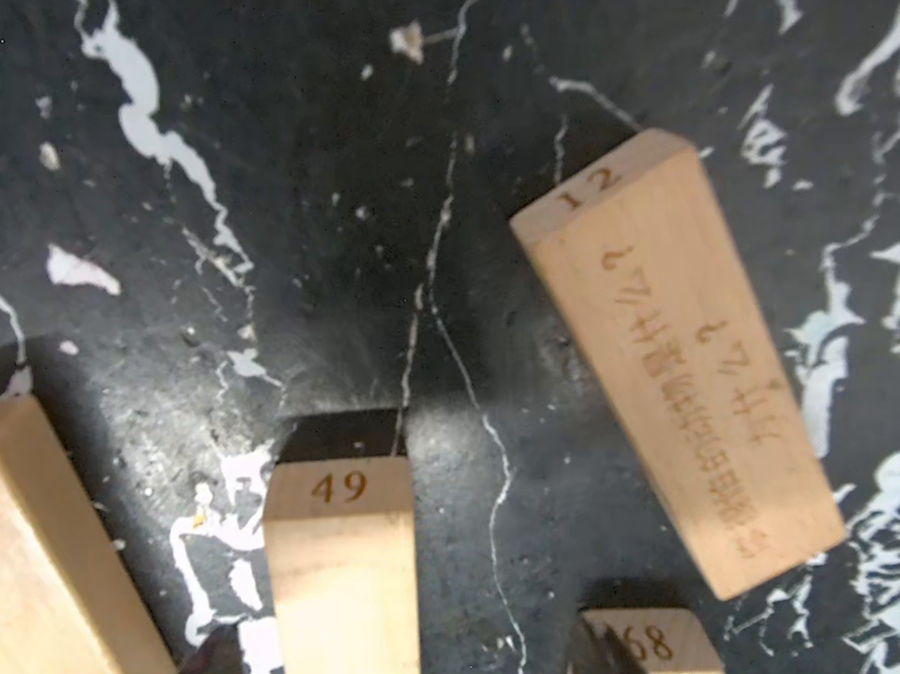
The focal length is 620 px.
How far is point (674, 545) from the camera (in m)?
0.13
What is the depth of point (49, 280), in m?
0.10
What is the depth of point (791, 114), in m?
0.10
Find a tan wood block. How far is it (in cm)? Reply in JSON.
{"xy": [624, 239], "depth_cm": 8.5}
